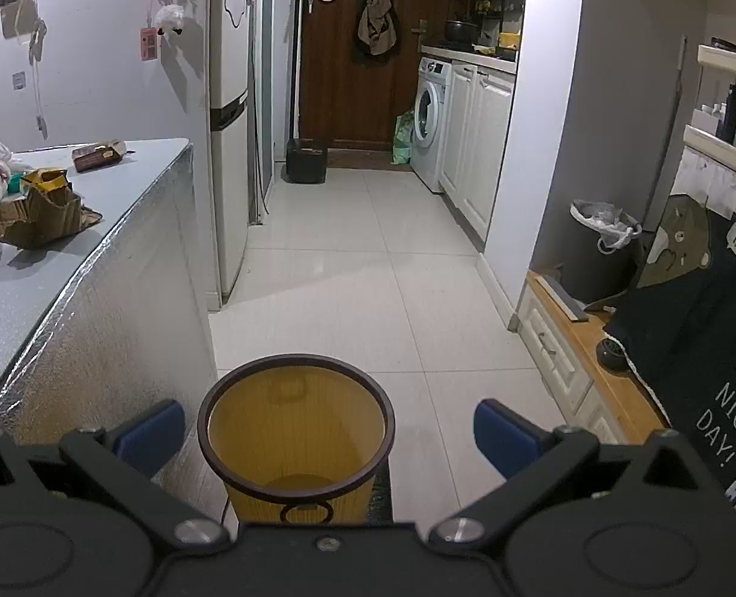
Input: Please tell me whether the spot at (652, 102) or the spot at (663, 255) is farther from the camera.
Output: the spot at (652, 102)
Input: The spot at (229, 339) is how far from the camera?
Output: 141.5 centimeters
Input: Between the spot at (399, 96) and the spot at (568, 71), which is further from where the shot was taken?
Output: the spot at (399, 96)
Input: Next: the spot at (21, 351) or the spot at (424, 440), which is closer to the camera?
Output: the spot at (21, 351)
